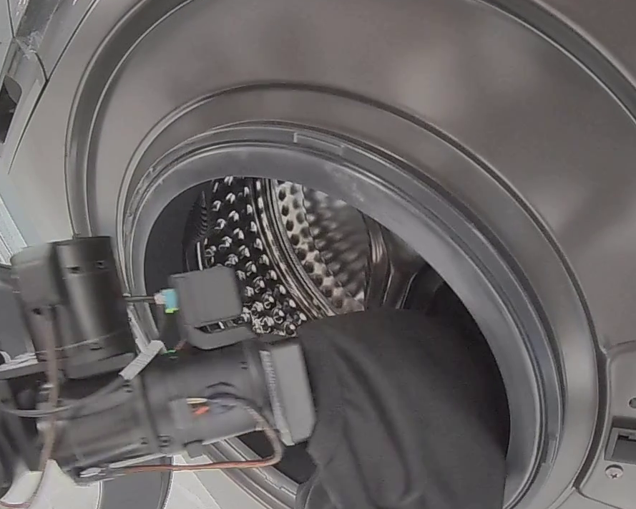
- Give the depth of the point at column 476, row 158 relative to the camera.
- 12.1 centimetres.
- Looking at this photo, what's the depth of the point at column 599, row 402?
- 12.6 centimetres.
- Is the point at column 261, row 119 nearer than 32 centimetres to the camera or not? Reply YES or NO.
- YES.
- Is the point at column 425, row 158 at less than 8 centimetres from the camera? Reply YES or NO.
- NO.
